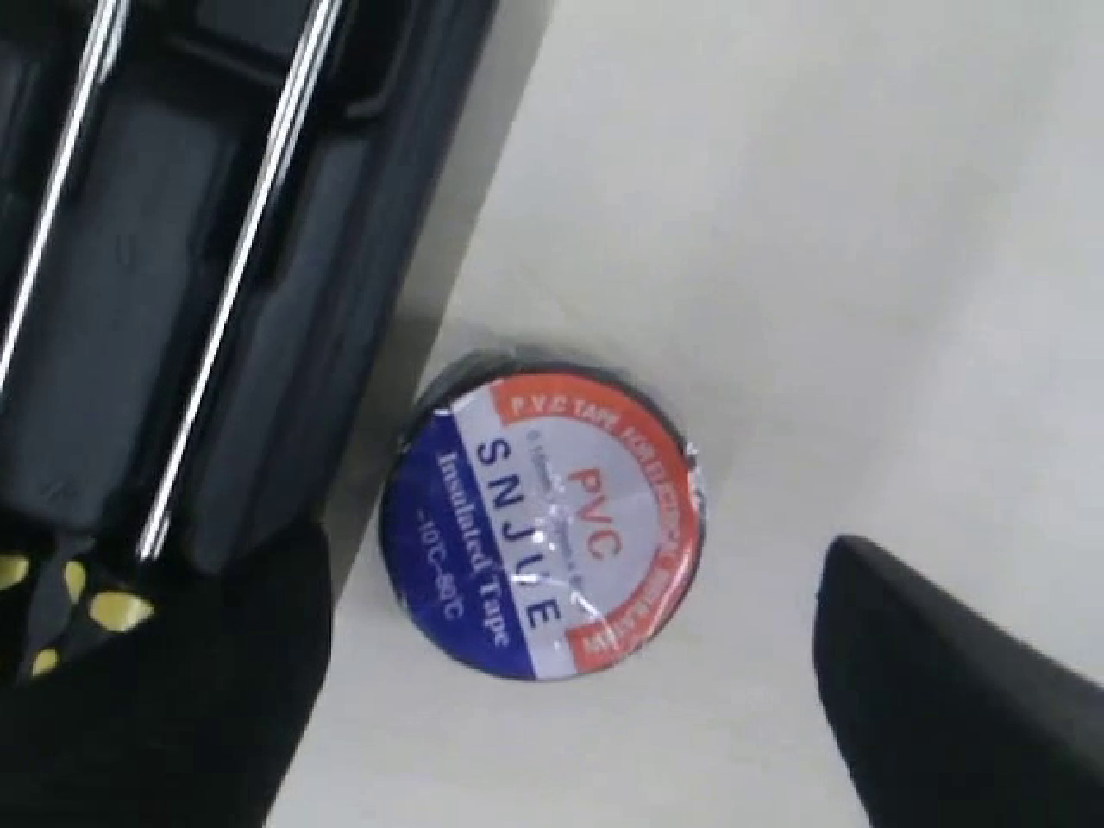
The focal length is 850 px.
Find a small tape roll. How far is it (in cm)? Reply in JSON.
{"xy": [542, 516], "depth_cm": 13.3}
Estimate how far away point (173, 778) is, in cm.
7.6
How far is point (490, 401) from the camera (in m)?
0.129
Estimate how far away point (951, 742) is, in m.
0.084
